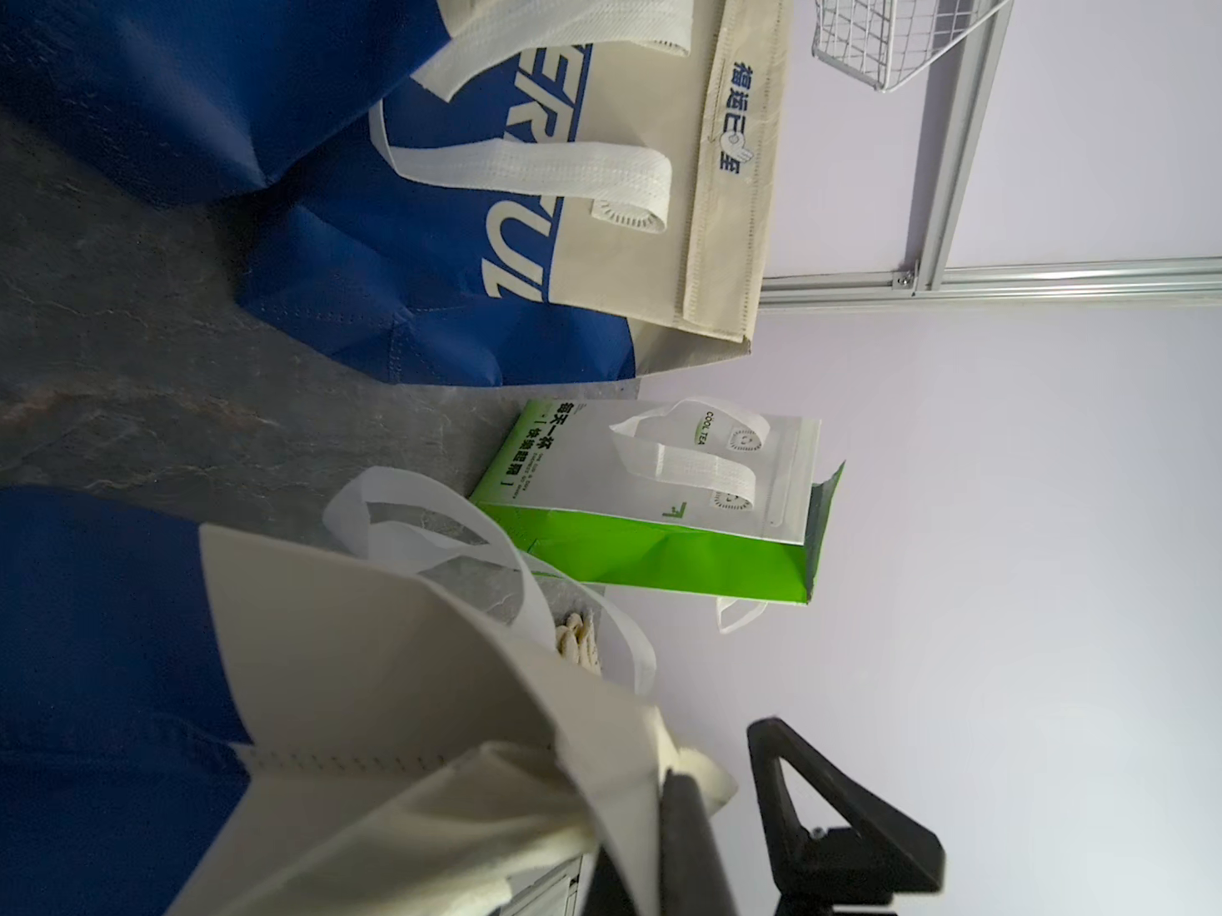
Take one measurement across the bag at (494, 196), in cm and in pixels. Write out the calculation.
Physical span: about 21.6 cm
Opposite edges: (285, 204), (772, 186)
Apparent span = sqrt((772 - 285)^2 + (204 - 186)^2) = 487 px
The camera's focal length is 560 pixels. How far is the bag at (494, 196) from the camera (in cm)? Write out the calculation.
Distance = focal length * physical span / apparent span = 560 * 21.6 / 487 = 24.8 cm
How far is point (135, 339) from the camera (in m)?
0.246
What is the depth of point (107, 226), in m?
0.235
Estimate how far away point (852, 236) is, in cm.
74.1
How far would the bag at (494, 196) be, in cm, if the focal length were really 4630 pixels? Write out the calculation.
Distance = focal length * physical span / apparent span = 4630 * 21.6 / 487 = 205.4 cm
